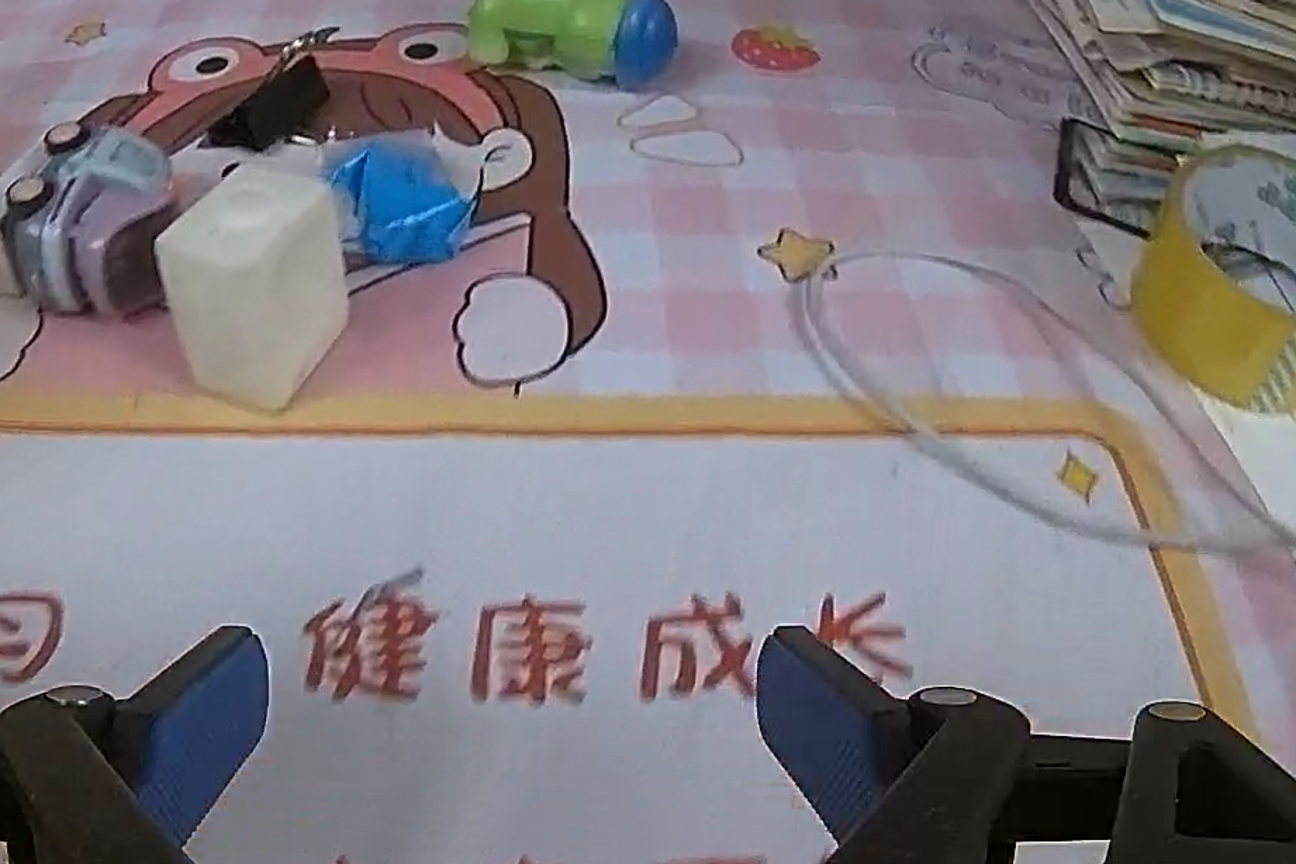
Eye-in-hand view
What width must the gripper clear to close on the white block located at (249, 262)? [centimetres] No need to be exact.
5 cm
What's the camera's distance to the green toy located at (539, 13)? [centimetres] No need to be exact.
37 cm
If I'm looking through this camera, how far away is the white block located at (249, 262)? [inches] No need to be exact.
10 in
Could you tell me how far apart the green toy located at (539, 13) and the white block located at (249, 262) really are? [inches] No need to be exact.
7 in
